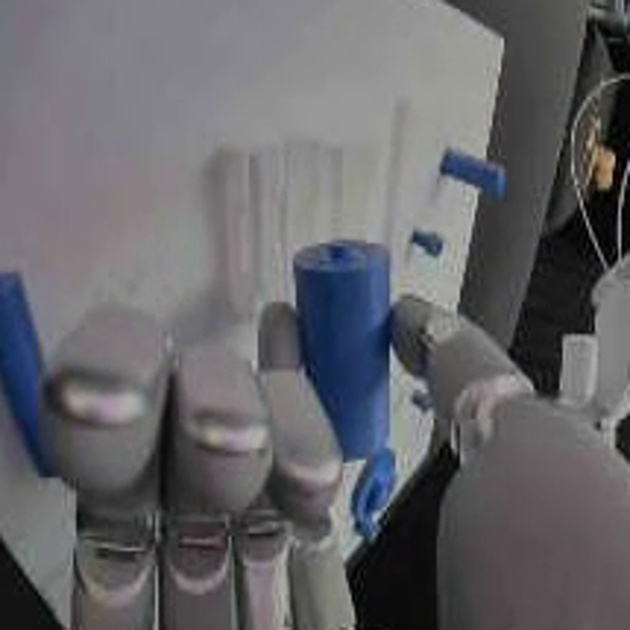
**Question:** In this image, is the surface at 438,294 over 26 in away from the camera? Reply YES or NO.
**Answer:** NO

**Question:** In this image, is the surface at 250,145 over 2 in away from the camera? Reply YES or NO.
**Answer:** YES

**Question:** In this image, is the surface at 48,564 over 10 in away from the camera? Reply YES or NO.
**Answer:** NO

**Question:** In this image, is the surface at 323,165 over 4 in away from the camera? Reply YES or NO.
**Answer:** YES

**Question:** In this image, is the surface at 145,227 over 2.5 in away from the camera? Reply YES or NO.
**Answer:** YES

